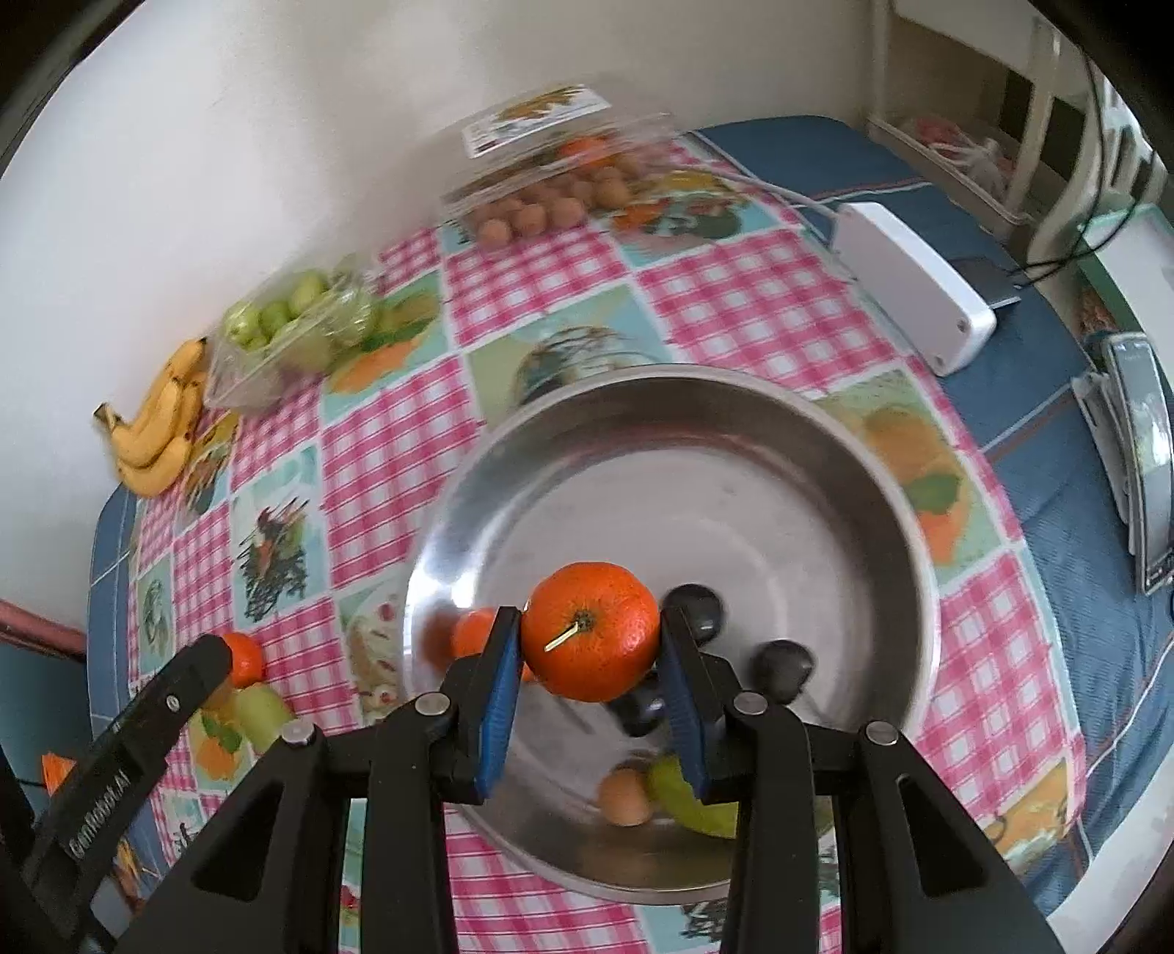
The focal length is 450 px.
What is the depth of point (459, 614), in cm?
20.6
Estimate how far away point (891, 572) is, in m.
0.151
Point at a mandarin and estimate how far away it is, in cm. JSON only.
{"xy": [591, 632], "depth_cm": 10.2}
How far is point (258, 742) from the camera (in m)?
0.187
